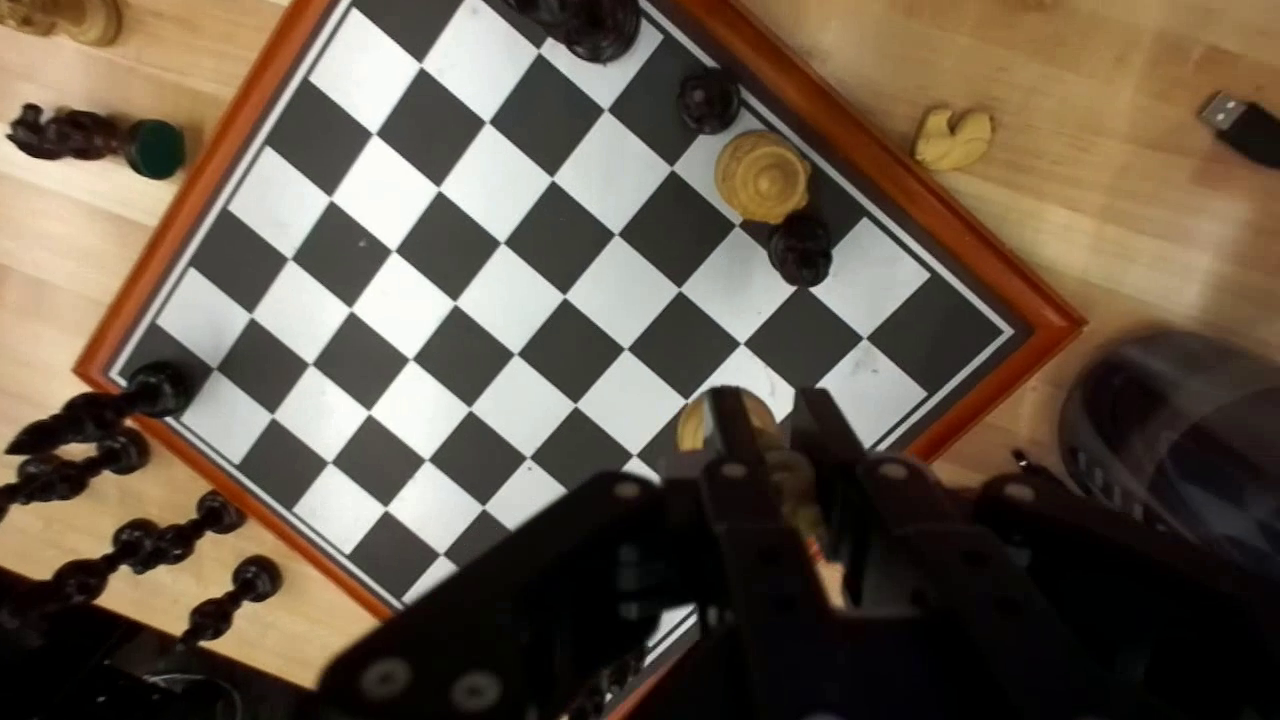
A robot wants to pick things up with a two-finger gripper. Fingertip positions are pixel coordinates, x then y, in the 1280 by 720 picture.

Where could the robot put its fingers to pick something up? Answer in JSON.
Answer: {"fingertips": [[718, 232], [813, 126]]}

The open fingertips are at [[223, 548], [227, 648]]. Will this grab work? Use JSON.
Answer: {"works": true}

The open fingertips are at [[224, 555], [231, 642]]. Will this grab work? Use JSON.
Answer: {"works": true}

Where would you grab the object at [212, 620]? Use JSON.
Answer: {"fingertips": [[208, 571], [261, 625]]}

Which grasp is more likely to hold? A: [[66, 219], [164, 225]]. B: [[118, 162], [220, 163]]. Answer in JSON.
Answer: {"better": "B", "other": "misses"}

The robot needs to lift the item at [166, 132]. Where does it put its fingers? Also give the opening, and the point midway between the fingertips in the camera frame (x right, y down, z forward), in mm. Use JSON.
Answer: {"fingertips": [[165, 107], [168, 192]], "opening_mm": 42, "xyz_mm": [-243, -108, 376]}

